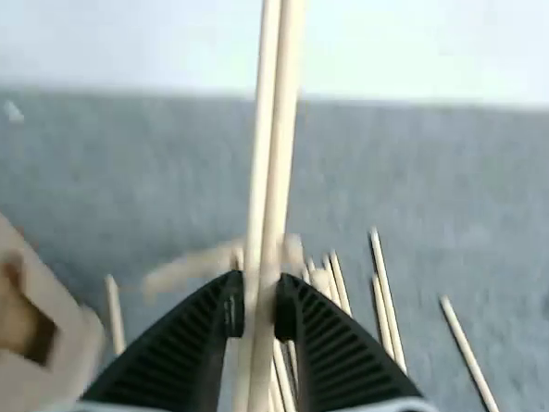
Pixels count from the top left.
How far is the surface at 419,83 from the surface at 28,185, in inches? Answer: 14.1 in
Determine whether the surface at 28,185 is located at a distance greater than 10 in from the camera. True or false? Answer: True.
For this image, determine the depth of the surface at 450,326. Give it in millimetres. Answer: 291 mm, roughly.
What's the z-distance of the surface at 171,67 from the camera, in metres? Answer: It's about 0.383 m away.
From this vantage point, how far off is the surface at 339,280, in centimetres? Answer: Close to 30.1 cm.
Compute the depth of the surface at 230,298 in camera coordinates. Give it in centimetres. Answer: Around 11.2 cm.
